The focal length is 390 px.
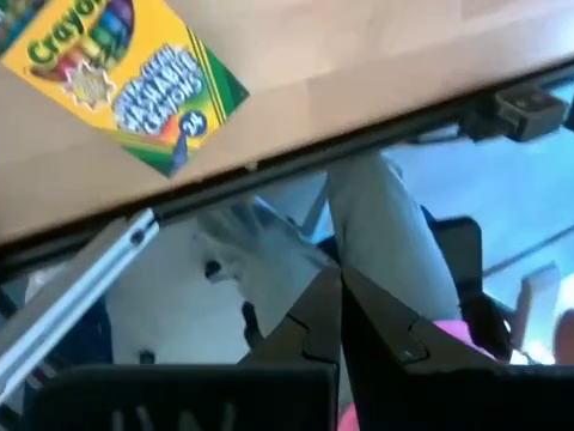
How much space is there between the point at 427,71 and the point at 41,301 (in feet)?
1.036

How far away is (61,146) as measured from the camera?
233 mm

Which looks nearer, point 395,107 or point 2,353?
point 2,353

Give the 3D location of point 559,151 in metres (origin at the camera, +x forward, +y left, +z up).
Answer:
(1.583, -1.141, 0.268)

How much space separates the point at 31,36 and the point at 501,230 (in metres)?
1.918

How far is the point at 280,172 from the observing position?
0.995 ft

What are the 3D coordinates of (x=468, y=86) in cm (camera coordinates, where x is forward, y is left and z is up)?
(34.1, -16.2, 11.5)

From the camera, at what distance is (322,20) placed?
0.837 ft

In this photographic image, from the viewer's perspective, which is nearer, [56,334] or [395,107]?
[56,334]

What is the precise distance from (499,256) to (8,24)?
6.819 ft

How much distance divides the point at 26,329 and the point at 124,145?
0.359 ft

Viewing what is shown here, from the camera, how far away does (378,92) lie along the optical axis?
0.305 meters

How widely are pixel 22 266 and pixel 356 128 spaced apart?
263mm

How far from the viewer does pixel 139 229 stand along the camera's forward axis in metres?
0.268

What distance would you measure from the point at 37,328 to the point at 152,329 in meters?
1.371

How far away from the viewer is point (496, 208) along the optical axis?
5.343ft

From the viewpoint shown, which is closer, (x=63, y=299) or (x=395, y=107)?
(x=63, y=299)

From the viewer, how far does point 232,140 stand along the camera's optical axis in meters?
0.277

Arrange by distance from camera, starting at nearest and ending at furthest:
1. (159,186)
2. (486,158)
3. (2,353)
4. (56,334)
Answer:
1. (2,353)
2. (56,334)
3. (159,186)
4. (486,158)

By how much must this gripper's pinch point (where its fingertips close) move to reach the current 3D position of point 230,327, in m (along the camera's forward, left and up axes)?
(1.528, 0.252, -0.453)

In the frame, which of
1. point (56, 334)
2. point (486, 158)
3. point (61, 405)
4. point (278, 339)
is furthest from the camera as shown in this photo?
point (486, 158)

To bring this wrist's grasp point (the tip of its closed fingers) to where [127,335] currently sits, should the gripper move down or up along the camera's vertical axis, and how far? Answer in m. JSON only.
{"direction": "down", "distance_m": 0.424}

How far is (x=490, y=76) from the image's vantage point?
345 mm

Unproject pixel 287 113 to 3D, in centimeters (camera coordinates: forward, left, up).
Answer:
(28.2, -0.1, 7.4)

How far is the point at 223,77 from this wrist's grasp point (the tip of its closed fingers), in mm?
156

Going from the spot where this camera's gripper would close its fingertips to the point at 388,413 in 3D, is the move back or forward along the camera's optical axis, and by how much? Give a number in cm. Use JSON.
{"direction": "back", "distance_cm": 4.8}

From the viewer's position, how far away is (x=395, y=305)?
7.9 cm
